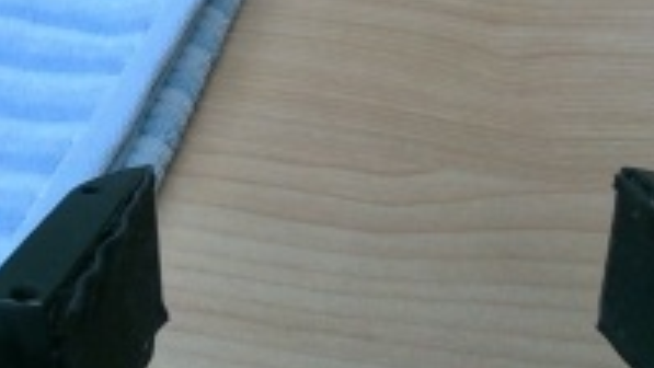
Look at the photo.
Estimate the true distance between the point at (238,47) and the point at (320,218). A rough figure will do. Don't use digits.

three inches

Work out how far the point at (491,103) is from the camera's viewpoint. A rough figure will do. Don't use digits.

eight inches

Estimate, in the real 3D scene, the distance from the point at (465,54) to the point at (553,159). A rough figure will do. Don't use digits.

two inches

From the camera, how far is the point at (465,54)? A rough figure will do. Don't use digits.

nine inches

